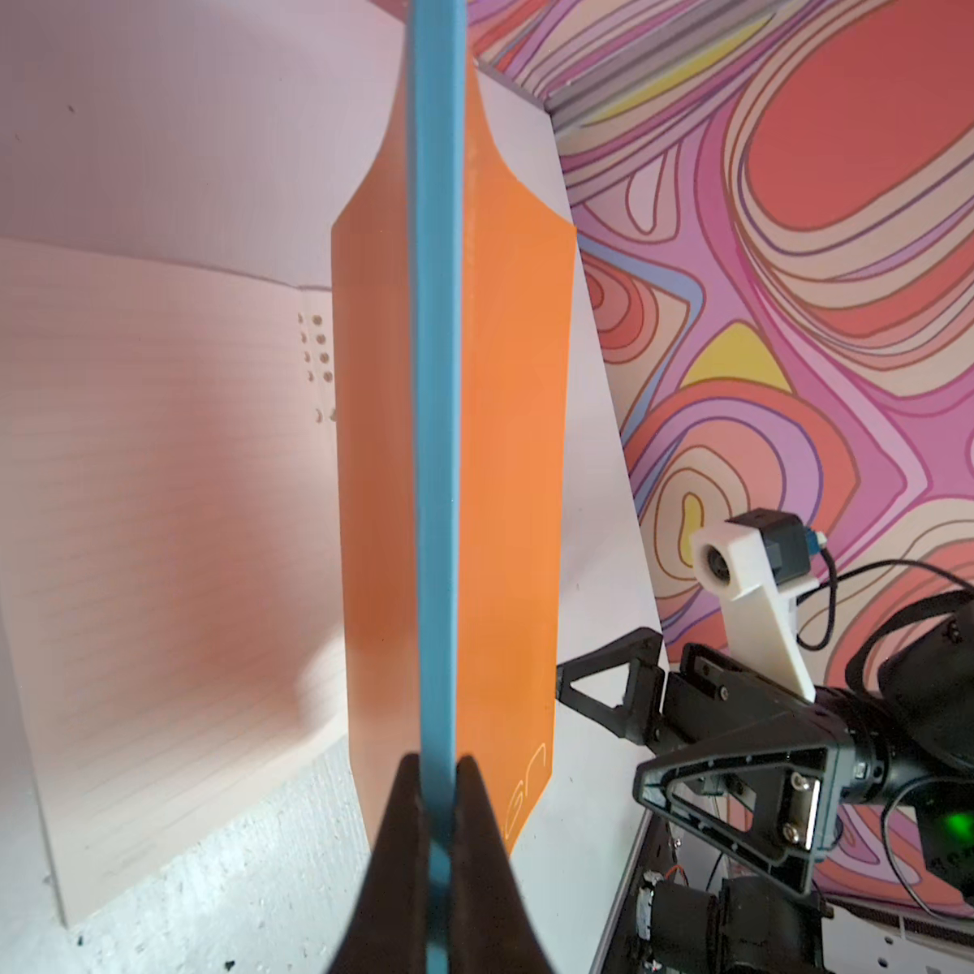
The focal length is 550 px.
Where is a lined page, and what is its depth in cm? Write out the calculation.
Pixel: (148, 424)
Opposite edges: (125, 259), (231, 815)
Apparent size = sqrt((231 - 125)^2 + (815 - 259)^2) = 566 px
Actual size: about 21.1 cm
Depth = focal length * actual size / apparent size = 550 * 21.1 / 566 = 20.5 cm
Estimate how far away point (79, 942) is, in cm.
17.4
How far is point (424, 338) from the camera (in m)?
0.06
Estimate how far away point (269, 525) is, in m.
0.25
